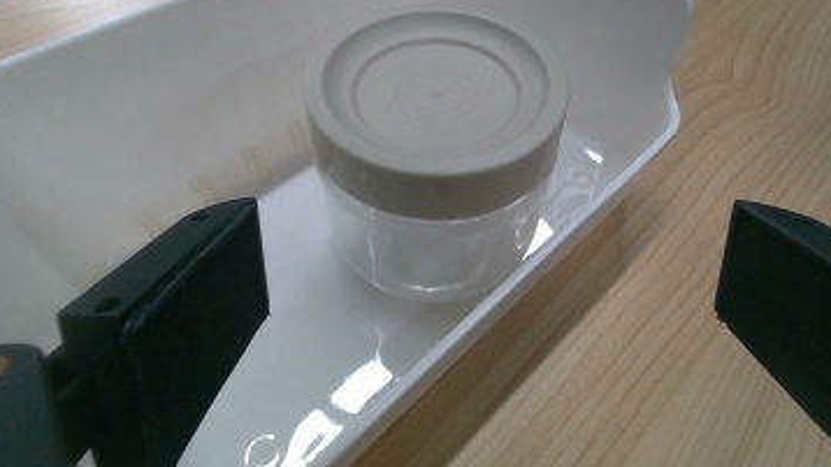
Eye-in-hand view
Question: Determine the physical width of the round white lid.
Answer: 71 mm.

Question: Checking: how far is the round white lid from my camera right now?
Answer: 157 mm.

